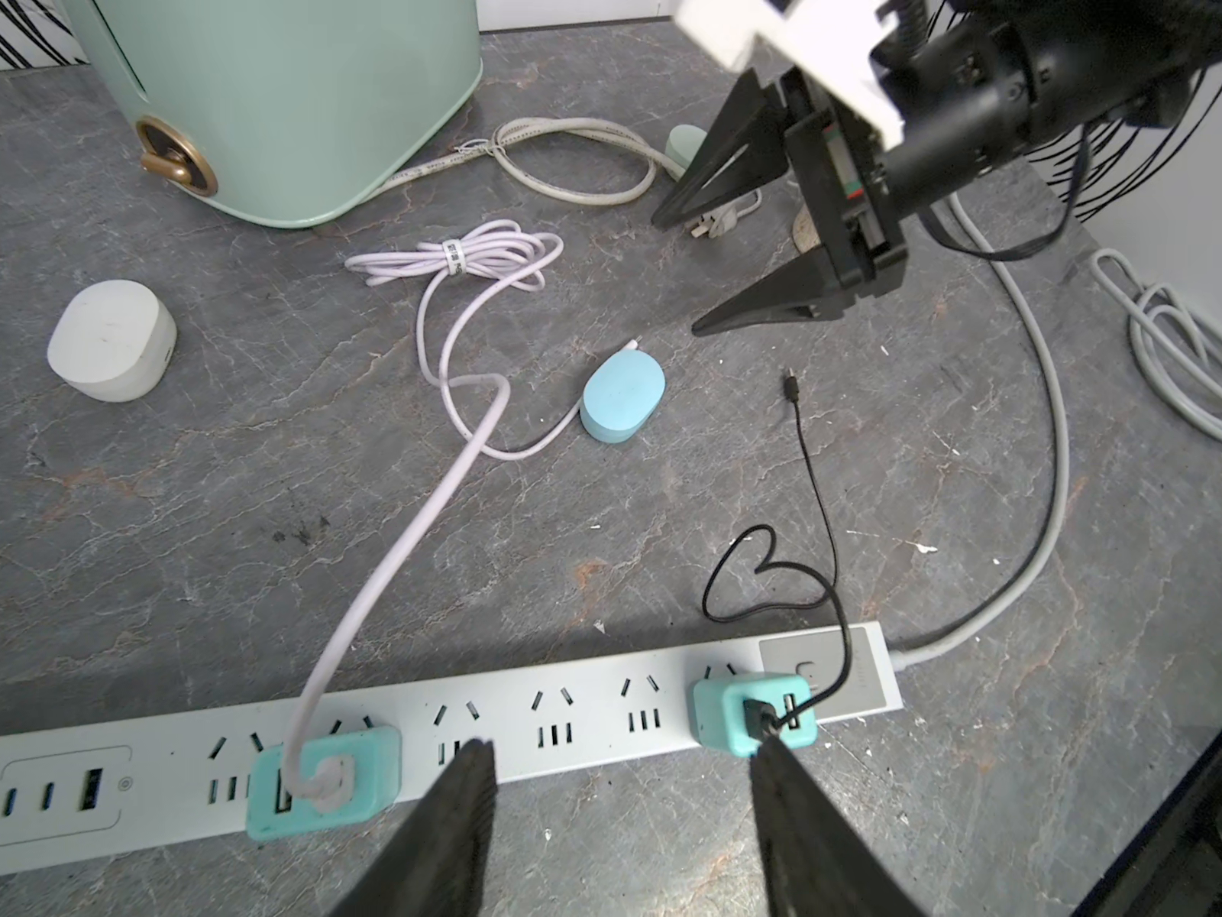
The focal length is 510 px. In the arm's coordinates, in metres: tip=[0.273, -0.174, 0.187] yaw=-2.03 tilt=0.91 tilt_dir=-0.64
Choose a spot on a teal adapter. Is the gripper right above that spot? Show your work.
Teal adapter: at (368, 750)
Going straight down, the gripper lands at: (545, 727)
Gap right in the picture ≈ -0.066 m
Gap up in the picture ≈ -0.005 m
Picture right, in the arm's axes = (cos(yaw), sin(yaw)) = (cos(-2.03), sin(-2.03)) = (-0.443, -0.896)
Picture up, in the arm's axes = (-sin(yaw), cos(yaw)) = (0.896, -0.443)
Move = gap right · picture right + gap up · picture up = -0.066 · (-0.443, -0.896) + (-0.005) · (0.896, -0.443) = (0.025, 0.061) m
Target = tip + move = (0.273, -0.174) + (0.025, 0.061) = (0.298, -0.113) m
Distance to move = √(0.025² + 0.061²) = 0.066 m
Lined up (within 0.02 m)? 0.066 ≥ 0.02, so no
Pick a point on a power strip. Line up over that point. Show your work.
Power strip: at (53, 797)
Going straight down, the gripper lands at: (545, 727)
Gap right in the picture ≈ -0.179 m
Gap up in the picture ≈ -0.021 m
Picture right, in the arm's axes = (cos(yaw), sin(yaw)) = (cos(-2.03), sin(-2.03)) = (-0.443, -0.896)
Picture up, in the arm's axes = (-sin(yaw), cos(yaw)) = (0.896, -0.443)
Move = gap right · picture right + gap up · picture up = -0.179 · (-0.443, -0.896) + (-0.021) · (0.896, -0.443) = (0.060, 0.170) m
Target = tip + move = (0.273, -0.174) + (0.060, 0.170) = (0.333, -0.004) m
Distance to move = √(0.060² + 0.170²) = 0.180 m
Already lined up (within 0.02 m)? 0.180 ≥ 0.02, so no
